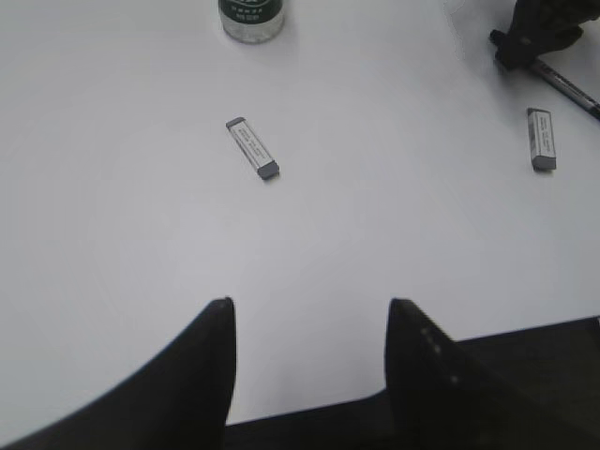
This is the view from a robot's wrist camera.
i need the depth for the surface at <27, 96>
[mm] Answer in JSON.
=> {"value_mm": 391}
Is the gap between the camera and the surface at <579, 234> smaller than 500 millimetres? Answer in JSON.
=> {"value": true}
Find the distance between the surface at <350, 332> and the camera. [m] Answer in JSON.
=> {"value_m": 0.317}
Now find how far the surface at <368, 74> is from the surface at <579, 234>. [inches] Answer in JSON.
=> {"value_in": 8.5}
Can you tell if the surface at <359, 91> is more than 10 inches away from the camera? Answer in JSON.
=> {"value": true}
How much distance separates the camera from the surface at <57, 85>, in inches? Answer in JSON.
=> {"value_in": 15.6}
